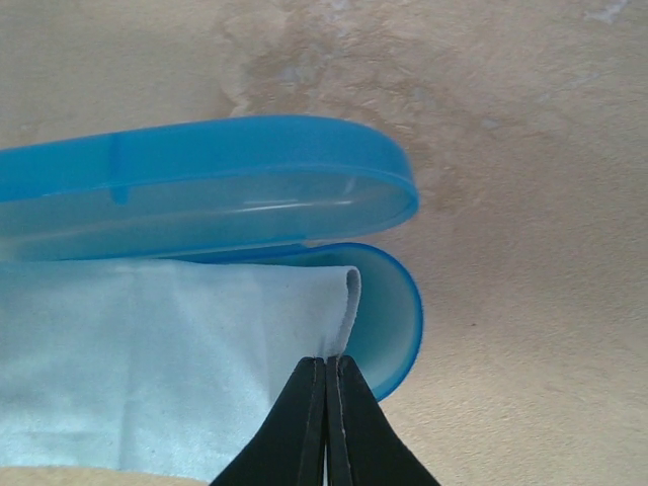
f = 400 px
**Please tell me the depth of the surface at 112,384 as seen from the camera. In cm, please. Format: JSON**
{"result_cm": 10.7}

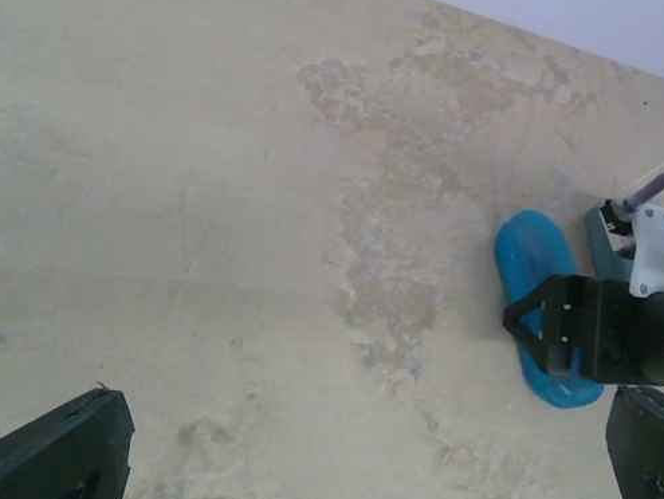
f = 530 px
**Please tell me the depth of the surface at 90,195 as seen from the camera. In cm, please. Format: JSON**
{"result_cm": 35.5}

